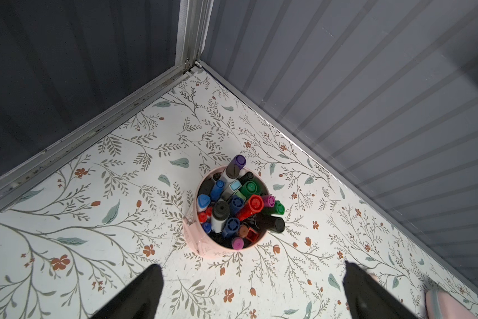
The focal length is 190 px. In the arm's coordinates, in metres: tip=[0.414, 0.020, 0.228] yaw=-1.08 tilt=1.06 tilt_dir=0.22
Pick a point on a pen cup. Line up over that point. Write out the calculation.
Pen cup: pixel (211, 247)
Where the gripper would land: (186, 279)
Error right in the picture ≈ 0.007 m
Error up in the picture ≈ 0.027 m
Picture right, in the arm's axes = (cos(yaw), sin(yaw)) = (cos(-1.08), sin(-1.08)) = (0.471, -0.882)
Picture up, in the arm's axes = (-sin(yaw), cos(yaw)) = (0.882, 0.471)
Move = error right · picture right + error up · picture up = 0.007 · (0.471, -0.882) + 0.027 · (0.882, 0.471) = (0.027, 0.007) m
Goal = tip + move = (0.414, 0.020) + (0.027, 0.007) = (0.441, 0.027) m
Distance to move = √(0.027² + 0.007²) = 0.028 m
Lined up before moving (within 0.02 m)? 0.028 ≥ 0.02, so no
